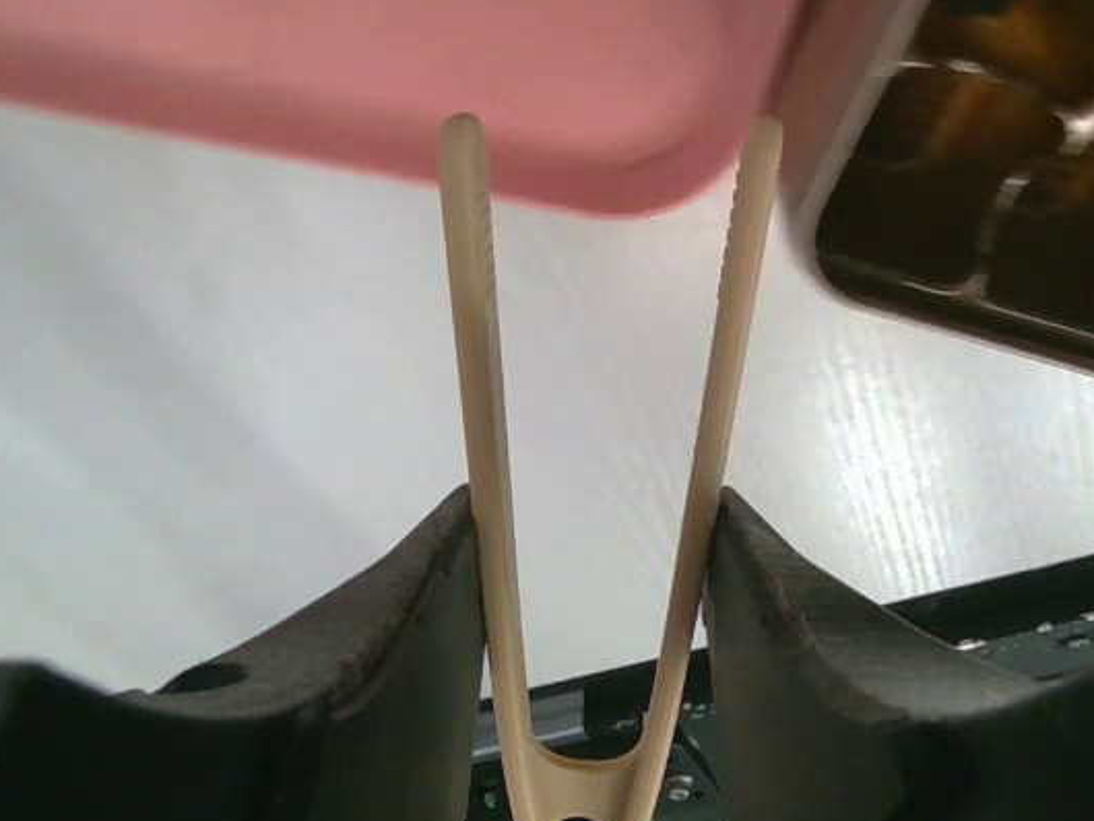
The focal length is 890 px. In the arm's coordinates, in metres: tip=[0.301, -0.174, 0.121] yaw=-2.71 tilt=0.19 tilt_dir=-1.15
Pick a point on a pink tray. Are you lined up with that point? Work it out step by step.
Pink tray: at (578, 17)
Going straight down, the gripper lands at: (597, 219)
Gap right in the image: about -0.004 m
Gap up in the image: about 0.047 m
Image right, in the arm's axes = (cos(yaw), sin(yaw)) = (cos(-2.71), sin(-2.71)) = (-0.908, -0.418)
Image up, in the arm's axes = (-sin(yaw), cos(yaw)) = (0.418, -0.908)
Move = gap right * image right + gap up * image up = -0.004 * (-0.908, -0.418) + 0.047 * (0.418, -0.908) = (0.023, -0.041) m
New position = tip + move = (0.301, -0.174) + (0.023, -0.041) = (0.324, -0.215) m
Length of the move = sqrt(0.023^2 + (-0.041)^2) = 0.047 m
Lined up (within 0.02 m)? 0.047 >= 0.02, so no
